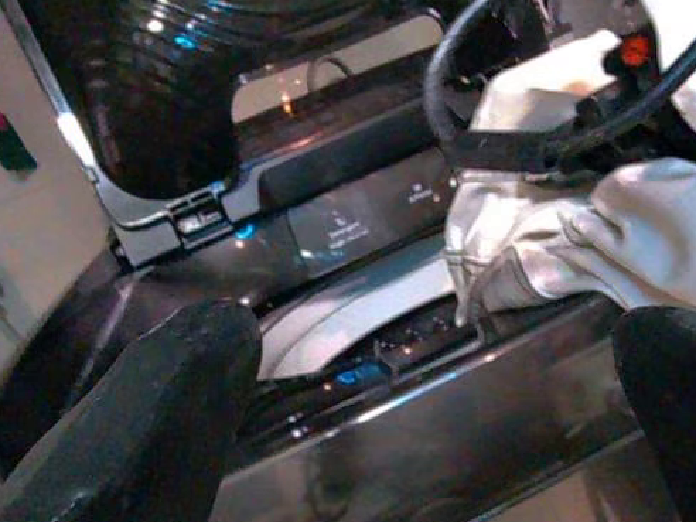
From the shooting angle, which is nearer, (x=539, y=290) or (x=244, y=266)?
(x=539, y=290)

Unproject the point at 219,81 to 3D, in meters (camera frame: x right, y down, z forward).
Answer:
(-0.115, -0.162, 0.532)

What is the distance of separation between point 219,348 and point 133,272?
0.448m

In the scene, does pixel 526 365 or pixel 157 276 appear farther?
pixel 157 276

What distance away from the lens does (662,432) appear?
86mm

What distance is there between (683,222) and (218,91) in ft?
1.472

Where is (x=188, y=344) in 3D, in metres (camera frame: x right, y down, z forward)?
(-0.021, 0.011, 0.079)

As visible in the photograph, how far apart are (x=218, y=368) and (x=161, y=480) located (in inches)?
0.78

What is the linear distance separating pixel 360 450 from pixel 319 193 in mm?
415

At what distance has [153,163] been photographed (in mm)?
531

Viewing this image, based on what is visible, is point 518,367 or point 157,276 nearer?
point 518,367

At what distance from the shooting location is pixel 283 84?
56.5 cm

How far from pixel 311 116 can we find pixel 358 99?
0.049 metres

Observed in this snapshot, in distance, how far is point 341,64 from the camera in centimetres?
56.9

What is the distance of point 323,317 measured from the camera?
58.8cm

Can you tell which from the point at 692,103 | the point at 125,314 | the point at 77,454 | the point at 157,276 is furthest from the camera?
the point at 157,276

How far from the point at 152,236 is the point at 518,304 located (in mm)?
402

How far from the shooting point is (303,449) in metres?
0.181

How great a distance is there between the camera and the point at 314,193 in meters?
0.578

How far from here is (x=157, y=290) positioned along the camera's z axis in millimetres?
493

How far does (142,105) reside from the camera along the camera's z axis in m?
0.519

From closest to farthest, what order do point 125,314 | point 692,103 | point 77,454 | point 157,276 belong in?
point 77,454
point 692,103
point 125,314
point 157,276

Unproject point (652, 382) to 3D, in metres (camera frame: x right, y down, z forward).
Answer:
(0.049, 0.020, 0.089)
